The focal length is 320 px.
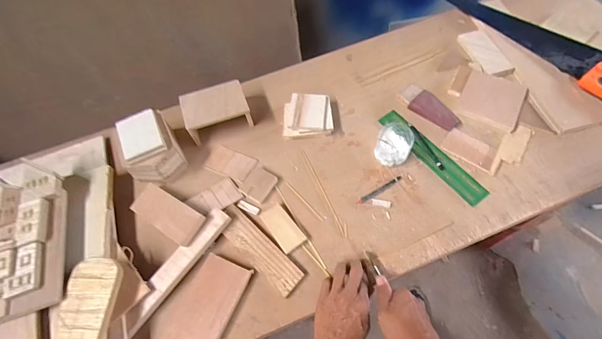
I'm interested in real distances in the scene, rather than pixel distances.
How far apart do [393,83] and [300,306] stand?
514 millimetres

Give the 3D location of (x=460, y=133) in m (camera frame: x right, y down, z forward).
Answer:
(0.327, -0.073, 0.654)

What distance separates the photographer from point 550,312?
3.841 ft

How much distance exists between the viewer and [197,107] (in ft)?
2.145

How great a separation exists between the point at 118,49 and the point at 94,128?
25.2 centimetres

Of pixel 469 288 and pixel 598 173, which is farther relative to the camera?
pixel 469 288

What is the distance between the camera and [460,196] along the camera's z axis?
1.977ft

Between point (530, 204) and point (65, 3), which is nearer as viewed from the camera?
point (530, 204)

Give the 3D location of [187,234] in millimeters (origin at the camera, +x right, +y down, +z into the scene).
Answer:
(-196, 112, 552)

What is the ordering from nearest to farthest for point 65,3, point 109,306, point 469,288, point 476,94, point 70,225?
point 109,306, point 70,225, point 476,94, point 65,3, point 469,288

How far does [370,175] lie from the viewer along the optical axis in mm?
636

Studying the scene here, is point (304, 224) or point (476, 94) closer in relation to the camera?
point (304, 224)

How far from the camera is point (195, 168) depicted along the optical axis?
26.06 inches

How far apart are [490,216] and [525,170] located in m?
0.124

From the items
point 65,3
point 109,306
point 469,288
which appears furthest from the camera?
point 469,288

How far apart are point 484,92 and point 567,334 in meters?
1.037

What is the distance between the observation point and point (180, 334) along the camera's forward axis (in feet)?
1.667

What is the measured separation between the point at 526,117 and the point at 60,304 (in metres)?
0.903

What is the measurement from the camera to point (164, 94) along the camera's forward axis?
98.4 cm

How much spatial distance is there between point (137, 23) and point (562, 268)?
1.678m

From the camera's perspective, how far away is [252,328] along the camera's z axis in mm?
520

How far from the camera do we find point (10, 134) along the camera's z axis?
3.195 feet

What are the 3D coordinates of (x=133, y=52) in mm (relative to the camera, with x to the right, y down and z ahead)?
(-467, -324, 891)
